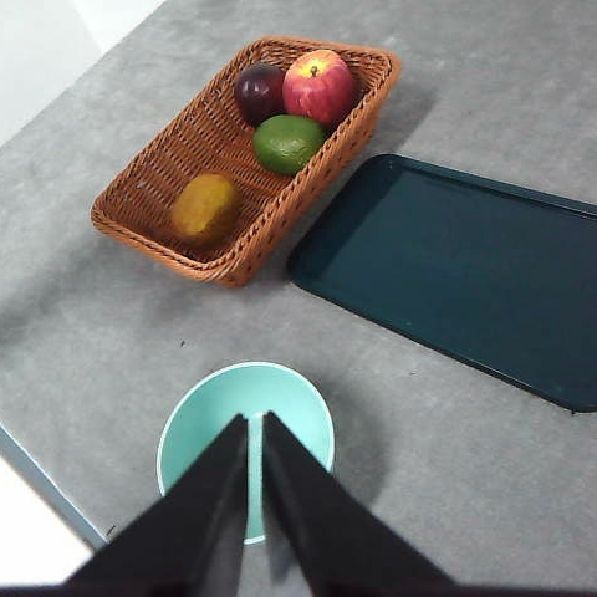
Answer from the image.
Prompt: If someone pokes the right side of the golden fruit from the camera's perspective, does it slide closer or farther with respect to the red apple?
Response: farther

Prompt: If the robot shifts sideways to the camera's left, does it go toward or away from the wicker basket located at [157, 163]?
Response: toward

Prompt: Which way does the golden fruit travel if it's shoved outward, away from the photo's middle, right or left?
Response: left

Prompt: Pushing a blind up over this picture from the bottom, which disappears first: the dark purple fruit located at [258, 91] or the golden fruit?
Response: the golden fruit

